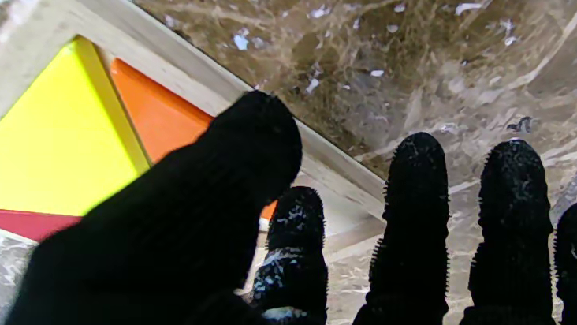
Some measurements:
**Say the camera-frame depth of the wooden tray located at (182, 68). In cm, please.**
13.4 centimetres

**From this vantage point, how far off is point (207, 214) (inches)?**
2.6 inches

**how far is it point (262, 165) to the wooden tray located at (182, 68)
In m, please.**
0.068 metres

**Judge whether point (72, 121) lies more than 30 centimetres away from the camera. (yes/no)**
no

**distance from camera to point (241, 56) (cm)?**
13.9 centimetres

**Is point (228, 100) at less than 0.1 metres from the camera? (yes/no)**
no

